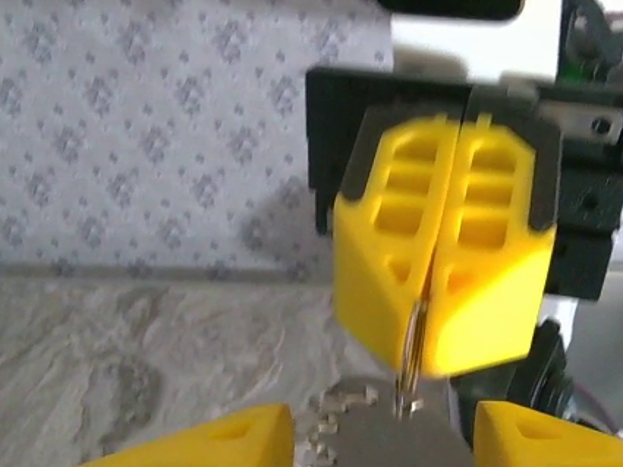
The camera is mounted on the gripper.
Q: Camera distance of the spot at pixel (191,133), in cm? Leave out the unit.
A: 74.5
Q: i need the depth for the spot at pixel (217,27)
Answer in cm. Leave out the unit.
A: 67.2
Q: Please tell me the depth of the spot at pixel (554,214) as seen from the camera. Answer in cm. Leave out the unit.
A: 12.3
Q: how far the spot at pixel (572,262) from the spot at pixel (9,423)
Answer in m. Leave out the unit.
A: 0.574
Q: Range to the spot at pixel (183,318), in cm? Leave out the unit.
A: 70.2
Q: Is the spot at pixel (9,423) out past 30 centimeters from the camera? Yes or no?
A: Yes
